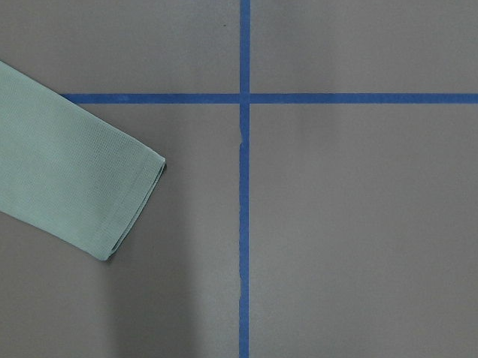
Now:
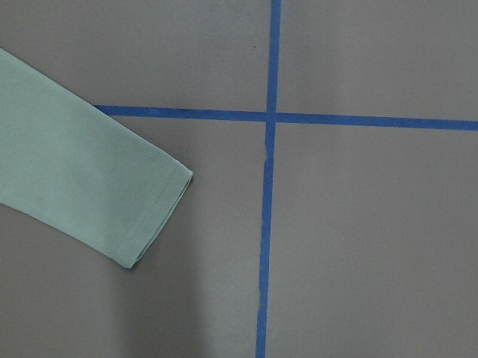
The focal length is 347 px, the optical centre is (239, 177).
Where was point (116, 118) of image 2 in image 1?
[85, 106]
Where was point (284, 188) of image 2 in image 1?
[261, 172]
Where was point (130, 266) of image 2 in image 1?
[105, 259]
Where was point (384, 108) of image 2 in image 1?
[361, 85]
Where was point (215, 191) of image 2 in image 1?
[190, 178]
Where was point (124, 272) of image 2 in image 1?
[100, 265]
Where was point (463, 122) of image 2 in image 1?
[444, 96]
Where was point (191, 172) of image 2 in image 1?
[163, 159]
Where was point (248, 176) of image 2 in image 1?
[223, 161]
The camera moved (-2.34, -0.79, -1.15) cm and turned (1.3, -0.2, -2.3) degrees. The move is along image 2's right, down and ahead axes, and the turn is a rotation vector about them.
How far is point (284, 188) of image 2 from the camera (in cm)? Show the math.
Match in image 1: (261, 172)
Lens distortion: small
With the camera's turn undone = (261, 172) rotated by (-1.3, 0.2, 2.3) degrees = (262, 181)
Disparity in x = 262 − 284 = -22 px
Pixels from centre = 262 − 239 = 23 px
Depth = (focal length × move right − pixels from centre × move ahead) ÷ disparity = (347 × (-2.34) − 23 × (-1.15)) ÷ (-22) = (-811.98 − (-26.45)) ÷ (-22) = -785.53 ÷ (-22) = 35.7 cm
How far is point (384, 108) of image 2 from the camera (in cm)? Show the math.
Match in image 1: (361, 85)
Lens distortion: small
With the camera's turn undone = (361, 85) rotated by (-1.3, 0.2, 2.3) degrees = (365, 98)
Disparity in x = 365 − 384 = -19 px
Pixels from centre = 365 − 239 = 126 px
Depth = (focal length × move right − pixels from centre × move ahead) ÷ disparity = (347 × (-2.34) − 126 × (-1.15)) ÷ (-19) = (-811.98 − (-144.9)) ÷ (-19) = -667.08 ÷ (-19) = 35.1 cm
